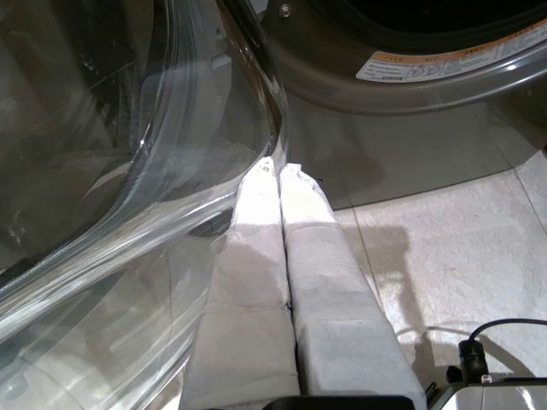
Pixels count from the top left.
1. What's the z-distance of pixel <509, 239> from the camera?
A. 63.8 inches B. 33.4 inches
B. 33.4 inches
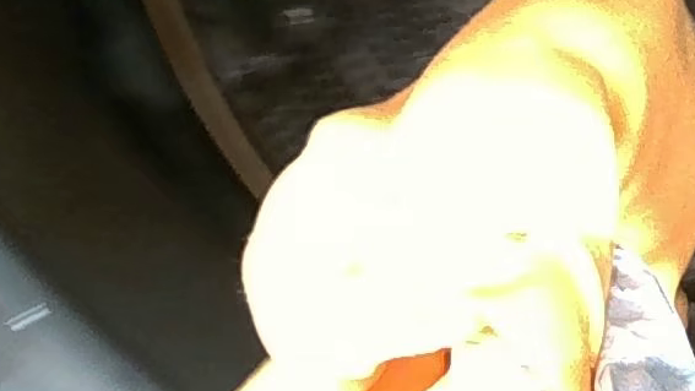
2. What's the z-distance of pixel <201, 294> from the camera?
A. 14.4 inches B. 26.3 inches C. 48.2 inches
A. 14.4 inches
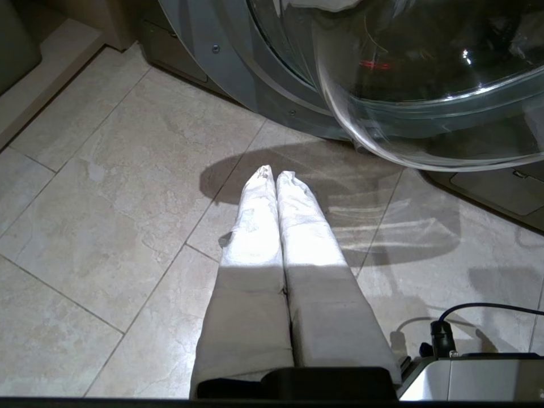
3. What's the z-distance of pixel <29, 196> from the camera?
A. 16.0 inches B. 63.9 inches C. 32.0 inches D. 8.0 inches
C. 32.0 inches
